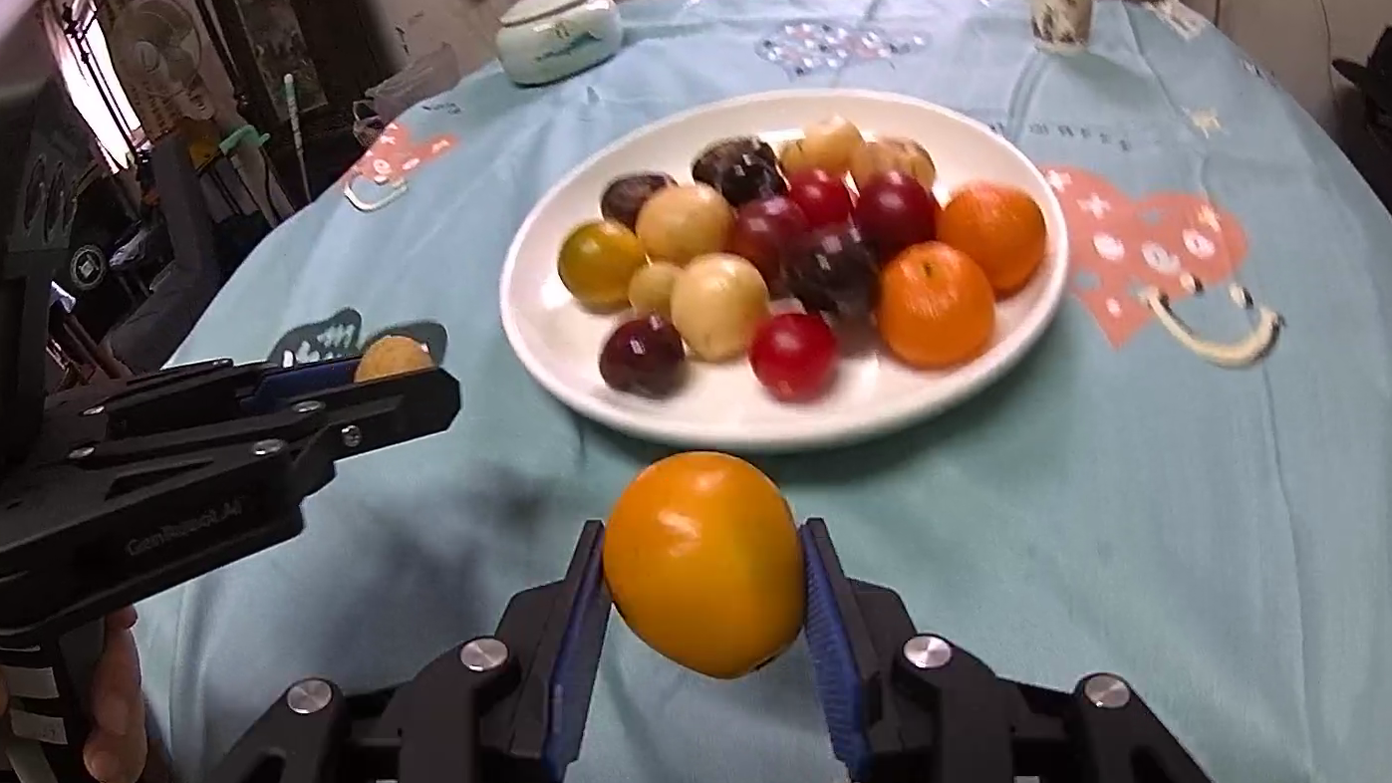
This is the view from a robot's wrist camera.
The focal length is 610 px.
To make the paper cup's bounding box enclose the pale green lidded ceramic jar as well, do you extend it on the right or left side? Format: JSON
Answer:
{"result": "left"}
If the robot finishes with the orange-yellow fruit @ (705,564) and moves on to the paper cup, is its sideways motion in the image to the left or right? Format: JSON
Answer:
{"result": "right"}
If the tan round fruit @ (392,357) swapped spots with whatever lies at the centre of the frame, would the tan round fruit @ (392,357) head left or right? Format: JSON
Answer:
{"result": "right"}
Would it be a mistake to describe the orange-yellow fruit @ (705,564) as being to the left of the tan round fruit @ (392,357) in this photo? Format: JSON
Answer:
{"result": "yes"}
